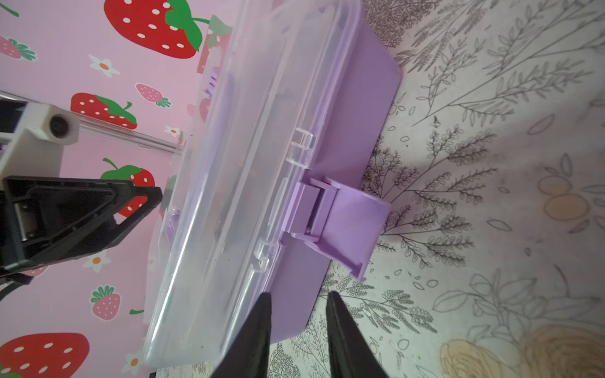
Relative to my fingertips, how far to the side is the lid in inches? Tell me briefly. It's 1.1 inches to the left.
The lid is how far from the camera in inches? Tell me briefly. Looks like 4.9 inches.
